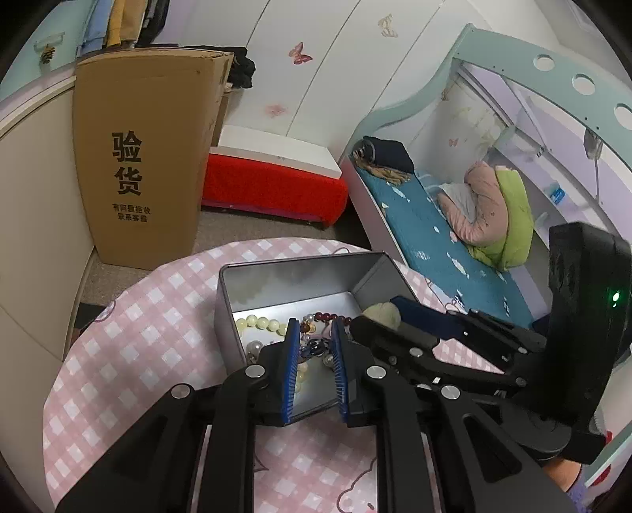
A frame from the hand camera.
Input: i need the depth for the red bench near [272, 189]
Output: 45.5in
Input: i need the depth for the bed near [434, 236]
Output: 44.7in
Input: i need the depth for the open silver tin near [300, 276]
Output: 7.2in
Input: i need the depth for point [414, 305]
Output: 6.7in
Input: i need the depth for the tall cardboard box near [146, 158]
Output: 20.7in
